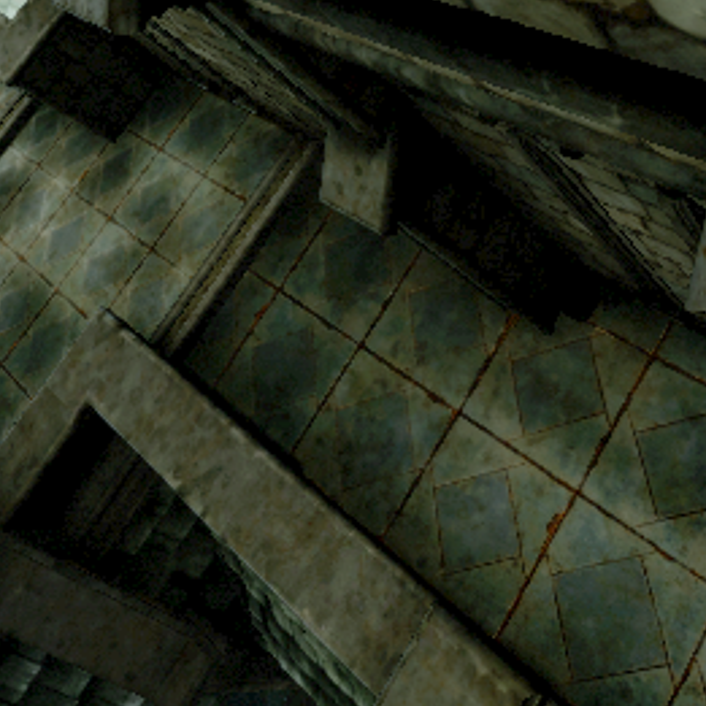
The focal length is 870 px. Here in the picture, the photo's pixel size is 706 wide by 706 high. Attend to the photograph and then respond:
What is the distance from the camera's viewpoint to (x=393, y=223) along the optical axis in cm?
537

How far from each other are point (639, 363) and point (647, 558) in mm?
1425

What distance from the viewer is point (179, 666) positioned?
9429 mm

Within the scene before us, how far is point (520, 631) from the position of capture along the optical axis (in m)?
6.75

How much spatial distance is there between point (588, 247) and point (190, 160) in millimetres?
6071

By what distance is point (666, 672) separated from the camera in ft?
19.8

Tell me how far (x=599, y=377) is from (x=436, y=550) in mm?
1871

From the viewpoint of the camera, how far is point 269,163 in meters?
9.89

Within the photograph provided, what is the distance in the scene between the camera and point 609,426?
6732 millimetres

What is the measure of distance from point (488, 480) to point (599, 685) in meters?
1.69

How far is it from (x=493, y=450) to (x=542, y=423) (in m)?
0.47

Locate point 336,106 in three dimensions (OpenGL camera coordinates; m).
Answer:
(-0.09, 1.37, -4.79)

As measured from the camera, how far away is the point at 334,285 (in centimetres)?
886

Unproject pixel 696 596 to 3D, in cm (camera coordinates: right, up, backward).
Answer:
(238, -167, -603)

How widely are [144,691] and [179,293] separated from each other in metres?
3.75

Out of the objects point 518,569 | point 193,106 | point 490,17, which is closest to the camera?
point 490,17

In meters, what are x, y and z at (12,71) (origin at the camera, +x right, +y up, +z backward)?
(-3.78, 3.27, -10.51)

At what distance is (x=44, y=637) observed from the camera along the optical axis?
30.6ft

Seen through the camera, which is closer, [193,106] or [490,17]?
[490,17]

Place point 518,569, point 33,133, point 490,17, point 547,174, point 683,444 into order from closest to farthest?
point 490,17, point 547,174, point 683,444, point 518,569, point 33,133

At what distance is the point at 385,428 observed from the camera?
7.98 meters

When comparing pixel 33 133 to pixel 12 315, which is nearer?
pixel 12 315

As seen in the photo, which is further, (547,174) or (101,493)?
(101,493)
